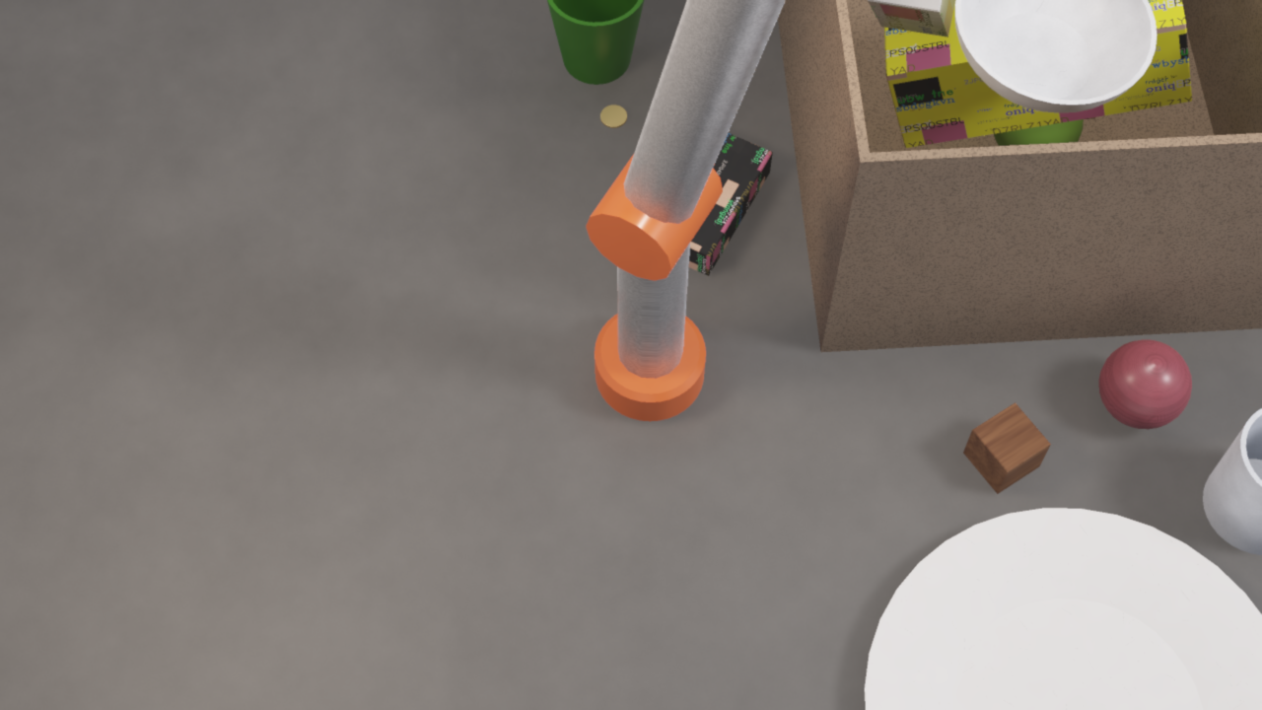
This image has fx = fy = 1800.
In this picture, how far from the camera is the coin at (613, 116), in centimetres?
126.6
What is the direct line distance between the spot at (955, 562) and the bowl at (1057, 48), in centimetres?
32.3
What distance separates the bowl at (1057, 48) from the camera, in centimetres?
111.3
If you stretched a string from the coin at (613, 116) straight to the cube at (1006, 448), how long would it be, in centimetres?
36.6
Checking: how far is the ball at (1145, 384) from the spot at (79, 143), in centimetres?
73.5
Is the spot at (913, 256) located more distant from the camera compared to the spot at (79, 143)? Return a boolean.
False
